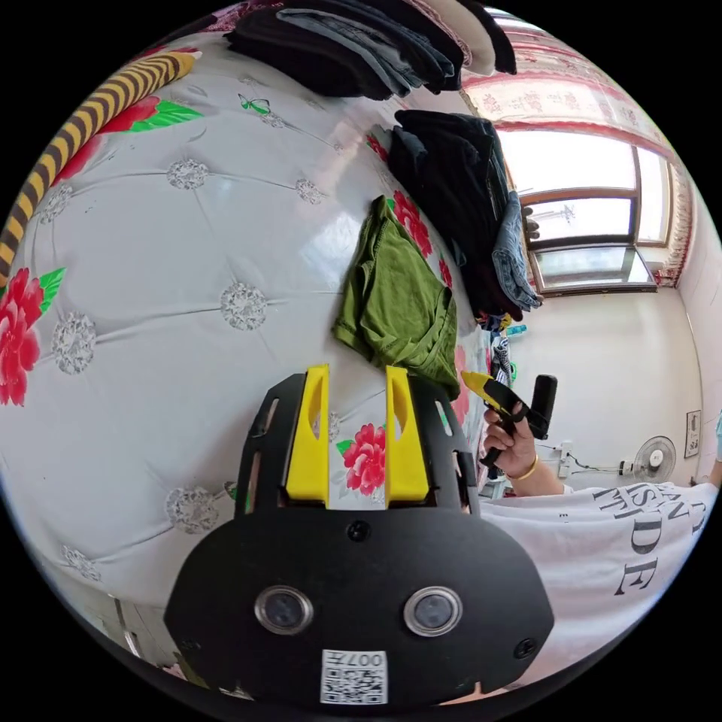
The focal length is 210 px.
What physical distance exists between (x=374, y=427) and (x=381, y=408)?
0.096 ft

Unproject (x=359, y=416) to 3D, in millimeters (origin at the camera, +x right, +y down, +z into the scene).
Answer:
(-6, 54, 230)

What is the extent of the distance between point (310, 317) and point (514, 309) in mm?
788

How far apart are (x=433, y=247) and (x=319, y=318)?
42.1 cm

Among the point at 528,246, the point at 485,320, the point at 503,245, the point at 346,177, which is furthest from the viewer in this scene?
the point at 528,246

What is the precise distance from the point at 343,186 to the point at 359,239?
0.086 metres

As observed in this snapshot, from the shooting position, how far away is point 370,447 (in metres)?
0.241

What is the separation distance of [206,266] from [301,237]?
99 mm

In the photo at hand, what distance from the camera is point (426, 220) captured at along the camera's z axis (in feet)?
1.465

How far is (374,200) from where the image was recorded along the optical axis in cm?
27.8

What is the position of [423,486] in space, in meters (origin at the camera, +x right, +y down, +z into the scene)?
(0.020, 0.040, 0.063)

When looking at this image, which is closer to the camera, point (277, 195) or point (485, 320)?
point (277, 195)

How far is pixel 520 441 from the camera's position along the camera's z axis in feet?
0.935

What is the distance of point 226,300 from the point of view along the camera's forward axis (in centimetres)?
13.0

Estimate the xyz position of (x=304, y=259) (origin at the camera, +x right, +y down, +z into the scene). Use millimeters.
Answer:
(-58, -103, 182)

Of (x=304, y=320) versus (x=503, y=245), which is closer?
(x=304, y=320)

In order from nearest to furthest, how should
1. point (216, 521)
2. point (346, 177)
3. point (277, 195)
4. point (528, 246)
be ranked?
point (216, 521) < point (277, 195) < point (346, 177) < point (528, 246)

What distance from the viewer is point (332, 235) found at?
0.210 m

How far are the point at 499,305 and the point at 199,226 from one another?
0.842m

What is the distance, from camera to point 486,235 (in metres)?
0.454

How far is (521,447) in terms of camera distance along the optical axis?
287mm

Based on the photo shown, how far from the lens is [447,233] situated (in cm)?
49.3

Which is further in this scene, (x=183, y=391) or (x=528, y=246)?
(x=528, y=246)
